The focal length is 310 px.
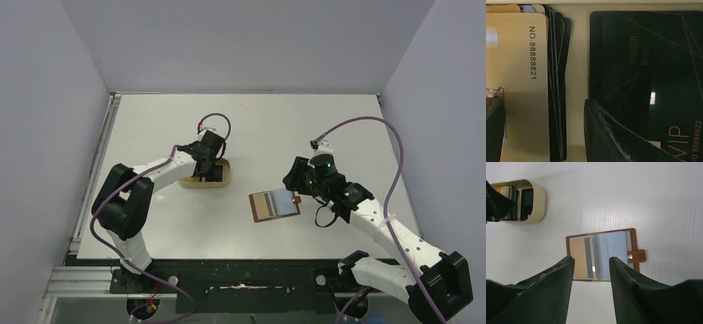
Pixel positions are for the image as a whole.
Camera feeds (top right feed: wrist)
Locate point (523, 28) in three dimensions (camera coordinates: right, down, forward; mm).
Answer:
(-33, -25, 140)

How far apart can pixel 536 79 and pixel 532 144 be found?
0.04m

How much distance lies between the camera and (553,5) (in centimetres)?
15.7

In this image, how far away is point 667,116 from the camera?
0.17m

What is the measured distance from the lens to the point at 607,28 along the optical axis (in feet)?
0.52

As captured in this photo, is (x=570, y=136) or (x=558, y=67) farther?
(x=570, y=136)

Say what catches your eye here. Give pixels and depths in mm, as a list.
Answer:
- black card (652, 78): 165 mm
- gold card (486, 89): 149 mm

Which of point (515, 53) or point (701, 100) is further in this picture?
point (701, 100)

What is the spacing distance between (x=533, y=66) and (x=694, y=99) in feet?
0.27

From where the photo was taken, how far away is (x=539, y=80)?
149mm

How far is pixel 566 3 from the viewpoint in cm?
14.9

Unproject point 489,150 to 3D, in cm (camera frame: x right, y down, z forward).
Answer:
(-4.0, 2.6, 11.4)

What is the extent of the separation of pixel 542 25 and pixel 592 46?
3.3cm

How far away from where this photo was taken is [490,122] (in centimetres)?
11.5

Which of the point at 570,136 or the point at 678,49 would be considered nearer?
the point at 678,49

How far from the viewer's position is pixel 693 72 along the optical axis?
16.1cm

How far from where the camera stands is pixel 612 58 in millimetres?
164

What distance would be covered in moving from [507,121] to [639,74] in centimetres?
7.3
